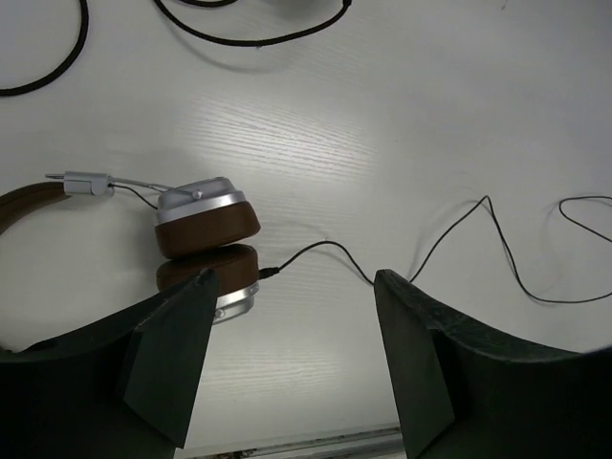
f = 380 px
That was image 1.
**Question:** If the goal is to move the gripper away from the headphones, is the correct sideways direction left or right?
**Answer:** right

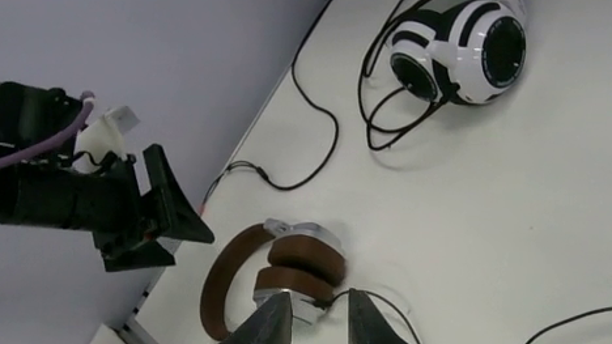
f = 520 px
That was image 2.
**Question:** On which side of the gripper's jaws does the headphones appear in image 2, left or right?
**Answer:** right

